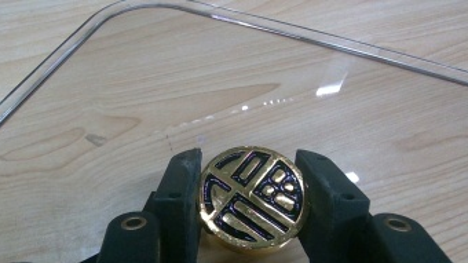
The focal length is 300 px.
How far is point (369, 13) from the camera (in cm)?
19.1
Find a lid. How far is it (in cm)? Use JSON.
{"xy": [375, 103], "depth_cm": 15.1}
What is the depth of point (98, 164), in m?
0.129
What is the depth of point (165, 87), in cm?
15.3
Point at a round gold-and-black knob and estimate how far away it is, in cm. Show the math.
Pixel: (252, 197)
Endpoints: (254, 146), (254, 251)
Apparent span = 251 - 146 = 105 px
Real span: about 2.8 cm
Distance = focal length * real span / apparent span = 300 * 2.8 / 105 = 8.0 cm
